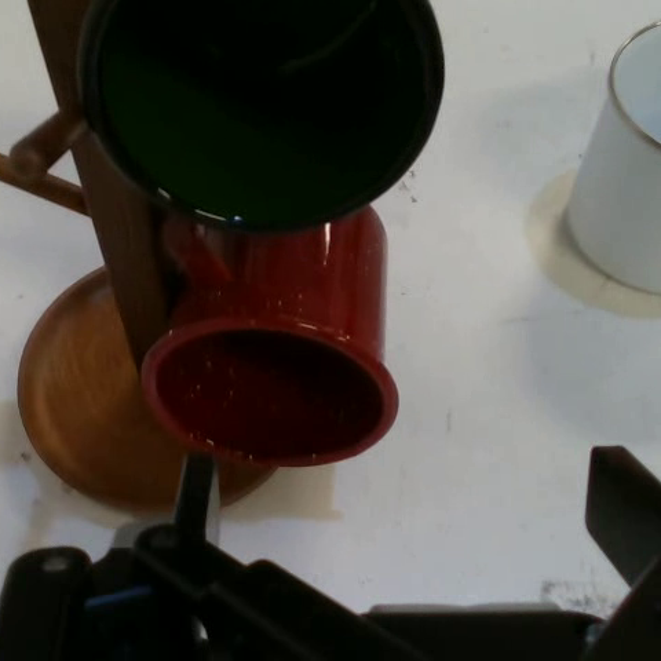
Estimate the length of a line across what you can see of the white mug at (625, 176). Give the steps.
Real span ≈ 12.1 cm
Edge pixels: (625, 43), (625, 284)
Span in the image = 284 − 43 = 241 px
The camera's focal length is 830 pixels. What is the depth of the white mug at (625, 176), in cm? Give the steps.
Distance = focal length × real span / span in the image = 830 × 12.1 / 241 = 41.7 cm
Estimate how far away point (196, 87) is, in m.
0.26
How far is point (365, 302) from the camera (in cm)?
31.3
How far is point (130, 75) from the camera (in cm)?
23.3
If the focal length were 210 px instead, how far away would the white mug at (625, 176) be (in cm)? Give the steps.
Distance = focal length × real span / span in the image = 210 × 12.1 / 241 = 10.5 cm
